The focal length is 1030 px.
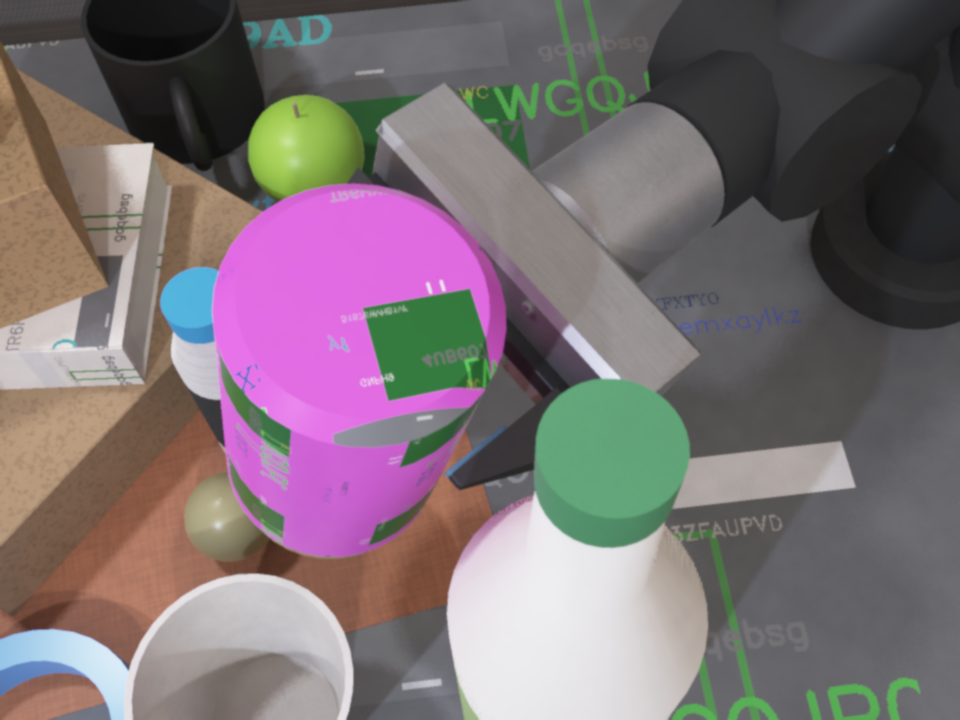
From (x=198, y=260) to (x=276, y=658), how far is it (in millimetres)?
202

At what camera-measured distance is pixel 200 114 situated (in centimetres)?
59.6

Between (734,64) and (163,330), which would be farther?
(163,330)

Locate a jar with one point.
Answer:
(350, 362)

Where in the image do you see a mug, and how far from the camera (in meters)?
(181, 79), 0.566 meters

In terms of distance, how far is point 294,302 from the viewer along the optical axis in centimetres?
27.7

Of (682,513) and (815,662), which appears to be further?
(682,513)

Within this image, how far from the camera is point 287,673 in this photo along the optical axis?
47.4cm

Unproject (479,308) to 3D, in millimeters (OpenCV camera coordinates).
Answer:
(0, -14, 287)

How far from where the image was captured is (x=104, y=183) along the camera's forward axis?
510 mm

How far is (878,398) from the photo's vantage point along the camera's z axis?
21.30 inches

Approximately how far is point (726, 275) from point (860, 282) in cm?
7.2

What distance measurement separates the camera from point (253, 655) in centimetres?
47.2

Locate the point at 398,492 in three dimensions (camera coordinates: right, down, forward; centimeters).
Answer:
(-2.5, 4.1, 32.1)

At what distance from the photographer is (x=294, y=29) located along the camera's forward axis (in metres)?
0.68

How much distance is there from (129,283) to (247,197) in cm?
14.9

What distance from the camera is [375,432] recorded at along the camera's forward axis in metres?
0.27

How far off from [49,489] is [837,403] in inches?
15.35
